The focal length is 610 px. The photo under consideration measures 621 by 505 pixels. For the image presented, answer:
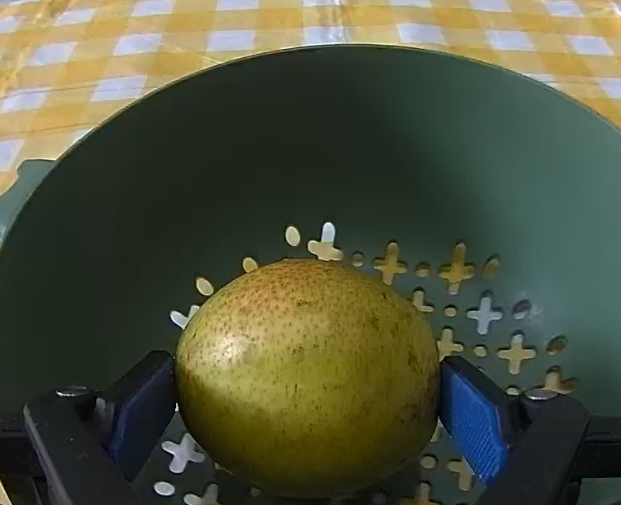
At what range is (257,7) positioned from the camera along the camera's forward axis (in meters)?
0.410

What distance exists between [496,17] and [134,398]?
0.391 meters

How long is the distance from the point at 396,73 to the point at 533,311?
0.100 m

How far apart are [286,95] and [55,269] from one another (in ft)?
0.330

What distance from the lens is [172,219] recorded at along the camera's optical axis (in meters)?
0.207

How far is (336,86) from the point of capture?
0.213 meters

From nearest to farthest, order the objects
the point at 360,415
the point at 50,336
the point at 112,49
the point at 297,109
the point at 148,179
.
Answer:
the point at 360,415, the point at 50,336, the point at 148,179, the point at 297,109, the point at 112,49

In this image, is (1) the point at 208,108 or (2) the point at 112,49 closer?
(1) the point at 208,108

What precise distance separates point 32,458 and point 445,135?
17.8 cm

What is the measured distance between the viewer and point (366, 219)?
0.244m

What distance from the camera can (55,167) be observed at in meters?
0.164

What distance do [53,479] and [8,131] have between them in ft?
0.982

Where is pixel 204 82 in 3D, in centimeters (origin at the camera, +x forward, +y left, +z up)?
(19.7, 3.6, 5.7)

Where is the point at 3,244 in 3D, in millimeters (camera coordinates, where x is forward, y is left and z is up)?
(145, 80, 1)

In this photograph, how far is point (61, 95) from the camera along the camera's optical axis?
0.341 metres

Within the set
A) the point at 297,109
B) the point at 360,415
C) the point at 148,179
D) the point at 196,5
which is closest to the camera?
the point at 360,415

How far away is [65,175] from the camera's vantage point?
16.8 centimetres

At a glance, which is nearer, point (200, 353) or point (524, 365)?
point (200, 353)

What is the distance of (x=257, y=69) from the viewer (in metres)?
0.203

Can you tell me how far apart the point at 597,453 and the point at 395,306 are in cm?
5.8

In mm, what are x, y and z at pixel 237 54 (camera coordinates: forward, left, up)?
(368, 46, 124)

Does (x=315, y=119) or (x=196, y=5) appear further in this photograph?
(x=196, y=5)

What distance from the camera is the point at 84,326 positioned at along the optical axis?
170 mm
